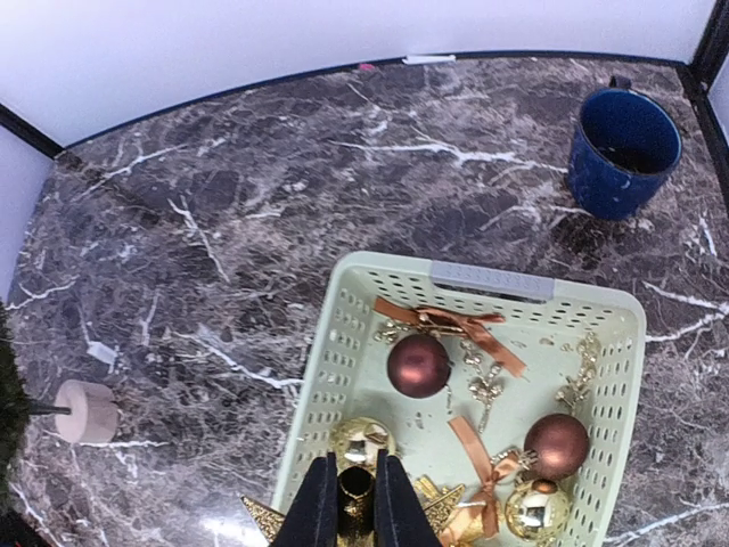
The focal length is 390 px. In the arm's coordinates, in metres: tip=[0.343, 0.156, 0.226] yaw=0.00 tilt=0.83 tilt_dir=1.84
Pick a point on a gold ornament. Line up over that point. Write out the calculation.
Gold ornament: at (260, 516)
Where the gripper would land: (355, 472)
Gap right in the picture: about -0.026 m
Gap up in the picture: about -0.015 m
Picture right, in the arm's axes = (cos(yaw), sin(yaw)) = (cos(0.00), sin(0.00)) = (1.000, 0.000)
Picture up, in the arm's axes = (-sin(yaw), cos(yaw)) = (0.000, 1.000)
Move = gap right * picture right + gap up * picture up = -0.026 * (1.000, 0.000) + (-0.015) * (0.000, 1.000) = (-0.026, -0.015) m
Target = tip + move = (0.343, 0.156) + (-0.026, -0.015) = (0.317, 0.141) m
Length of the move = sqrt((-0.026)^2 + (-0.015)^2) = 0.030 m
Lined up to begin with (within 0.02 m)? 0.030 >= 0.02, so no
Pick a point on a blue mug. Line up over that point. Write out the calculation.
Blue mug: at (625, 141)
Where the gripper would land: (355, 472)
Gap right in the picture: about 0.204 m
Gap up in the picture: about 0.228 m
Picture right, in the arm's axes = (cos(yaw), sin(yaw)) = (cos(0.00), sin(0.00)) = (1.000, 0.000)
Picture up, in the arm's axes = (-sin(yaw), cos(yaw)) = (0.000, 1.000)
Move = gap right * picture right + gap up * picture up = 0.204 * (1.000, 0.000) + 0.228 * (0.000, 1.000) = (0.204, 0.228) m
Target = tip + move = (0.343, 0.156) + (0.204, 0.228) = (0.547, 0.384) m
Length of the move = sqrt(0.204^2 + 0.228^2) = 0.306 m
Lined up to begin with (within 0.02 m)? 0.306 >= 0.02, so no
